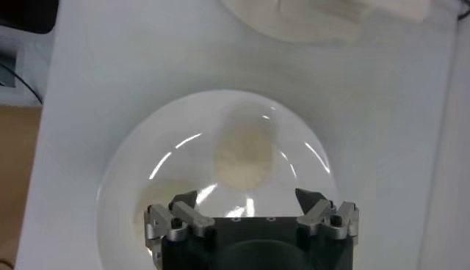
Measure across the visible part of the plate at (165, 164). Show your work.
True size ≈ 27.9 cm
Edge pixels: (98, 208), (311, 131)
Apparent size = √((311 − 98)² + (208 − 131)²) = 226 px
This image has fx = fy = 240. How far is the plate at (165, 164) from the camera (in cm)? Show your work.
Distance = focal length × true size ÷ apparent size = 240 × 27.9 ÷ 226 = 29.6 cm
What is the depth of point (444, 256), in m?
0.391
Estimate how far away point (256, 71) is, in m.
0.332
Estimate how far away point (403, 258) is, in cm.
40.2
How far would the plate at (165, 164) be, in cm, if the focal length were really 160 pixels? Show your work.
Distance = focal length × true size ÷ apparent size = 160 × 27.9 ÷ 226 = 19.8 cm
